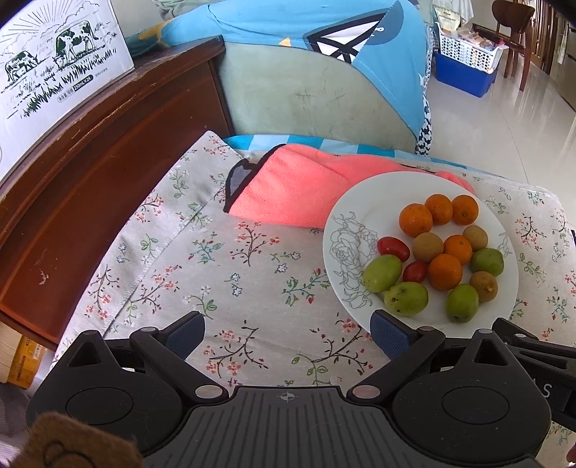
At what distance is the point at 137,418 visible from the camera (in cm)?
4.5

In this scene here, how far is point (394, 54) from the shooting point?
248 mm

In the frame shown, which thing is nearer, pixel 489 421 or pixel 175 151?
pixel 489 421

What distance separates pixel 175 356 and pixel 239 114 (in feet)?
1.452

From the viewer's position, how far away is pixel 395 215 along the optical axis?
0.259 meters

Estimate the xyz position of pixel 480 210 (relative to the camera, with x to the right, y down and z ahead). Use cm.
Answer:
(21.1, -4.2, 24.0)

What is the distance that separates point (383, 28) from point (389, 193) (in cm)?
20.9

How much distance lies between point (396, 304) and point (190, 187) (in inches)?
11.07

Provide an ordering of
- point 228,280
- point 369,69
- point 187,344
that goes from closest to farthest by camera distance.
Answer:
point 187,344 → point 228,280 → point 369,69

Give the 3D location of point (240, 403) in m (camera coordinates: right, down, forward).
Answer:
(-0.011, 0.037, 0.056)

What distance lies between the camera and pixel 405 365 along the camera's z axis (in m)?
0.070

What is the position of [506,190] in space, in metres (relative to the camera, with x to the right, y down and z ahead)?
(0.304, -0.081, 0.276)

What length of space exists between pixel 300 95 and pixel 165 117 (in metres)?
0.196

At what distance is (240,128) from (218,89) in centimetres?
8.8

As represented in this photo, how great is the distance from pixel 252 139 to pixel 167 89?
16.1 cm

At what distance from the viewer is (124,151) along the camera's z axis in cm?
25.7

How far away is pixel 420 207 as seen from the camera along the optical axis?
225mm

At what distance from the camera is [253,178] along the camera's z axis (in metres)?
0.284

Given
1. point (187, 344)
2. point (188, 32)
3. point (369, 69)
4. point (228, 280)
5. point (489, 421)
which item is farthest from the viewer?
point (188, 32)

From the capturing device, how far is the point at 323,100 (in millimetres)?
346

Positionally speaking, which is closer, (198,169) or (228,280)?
(228,280)

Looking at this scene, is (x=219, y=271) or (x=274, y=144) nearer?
(x=219, y=271)

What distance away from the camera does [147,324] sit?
0.777 feet
